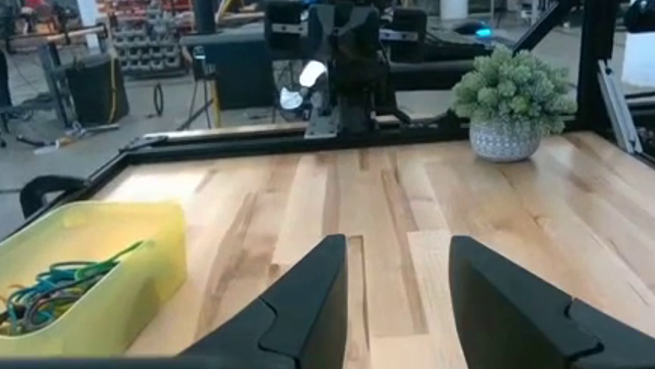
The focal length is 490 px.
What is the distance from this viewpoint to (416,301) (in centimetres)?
31.5

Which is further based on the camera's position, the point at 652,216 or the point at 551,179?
the point at 551,179

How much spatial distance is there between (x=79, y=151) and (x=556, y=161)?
2946 mm

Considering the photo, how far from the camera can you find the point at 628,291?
0.300 metres

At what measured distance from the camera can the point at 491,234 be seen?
0.370 m

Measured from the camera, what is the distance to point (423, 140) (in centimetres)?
53.6

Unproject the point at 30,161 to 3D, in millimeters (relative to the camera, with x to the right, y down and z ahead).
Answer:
(-1668, -129, 2826)

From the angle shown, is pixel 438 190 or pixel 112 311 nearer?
pixel 112 311

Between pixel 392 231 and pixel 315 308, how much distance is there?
0.322m

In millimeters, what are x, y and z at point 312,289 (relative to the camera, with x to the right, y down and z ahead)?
(-2, 17, 78)

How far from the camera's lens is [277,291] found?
0.078m

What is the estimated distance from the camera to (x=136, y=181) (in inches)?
20.52

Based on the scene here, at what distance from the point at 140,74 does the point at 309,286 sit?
4000 millimetres

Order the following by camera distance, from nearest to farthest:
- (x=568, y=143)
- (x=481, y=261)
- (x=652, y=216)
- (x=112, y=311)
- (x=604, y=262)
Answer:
1. (x=481, y=261)
2. (x=112, y=311)
3. (x=604, y=262)
4. (x=652, y=216)
5. (x=568, y=143)

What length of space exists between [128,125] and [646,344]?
11.180 feet

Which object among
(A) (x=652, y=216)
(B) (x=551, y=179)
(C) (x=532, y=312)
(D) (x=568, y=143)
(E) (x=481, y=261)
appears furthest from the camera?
(D) (x=568, y=143)

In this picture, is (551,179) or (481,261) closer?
(481,261)

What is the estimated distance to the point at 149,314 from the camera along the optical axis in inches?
12.92

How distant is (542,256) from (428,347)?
11.9 cm

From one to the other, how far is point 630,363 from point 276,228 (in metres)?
0.364

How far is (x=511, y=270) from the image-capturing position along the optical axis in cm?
8.5

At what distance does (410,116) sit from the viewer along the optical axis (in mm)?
598

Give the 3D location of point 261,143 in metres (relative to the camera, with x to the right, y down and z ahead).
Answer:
(-0.074, -0.046, 0.556)
